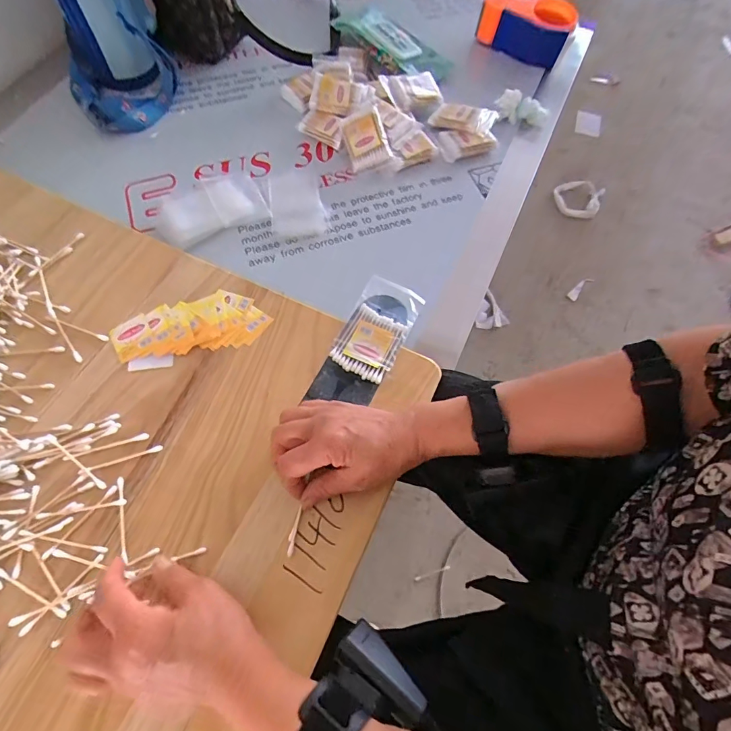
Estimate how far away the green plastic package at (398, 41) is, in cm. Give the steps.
Opposite edges: (337, 13), (446, 78)
True span: about 21.3 cm
Apparent span = sqrt((446 - 337)^2 + (78 - 13)^2) = 127 px
Focal length: about 420 px
Depth = focal length * true span / apparent span = 420 * 21.3 / 127 = 70.4 cm
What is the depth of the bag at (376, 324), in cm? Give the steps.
Opposite edges: (399, 285), (353, 374)
True span: about 10.7 cm
Apparent span = sqrt((399 - 353)^2 + (374 - 285)^2) = 100 px
Depth = focal length * true span / apparent span = 420 * 10.7 / 100 = 44.9 cm
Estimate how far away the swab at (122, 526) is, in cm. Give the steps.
Opposite edges: (121, 477), (123, 562)
True span: about 7.2 cm
Apparent span = sqrt((123 - 121)^2 + (562 - 477)^2) = 85 px
Depth = focal length * true span / apparent span = 420 * 7.2 / 85 = 35.6 cm
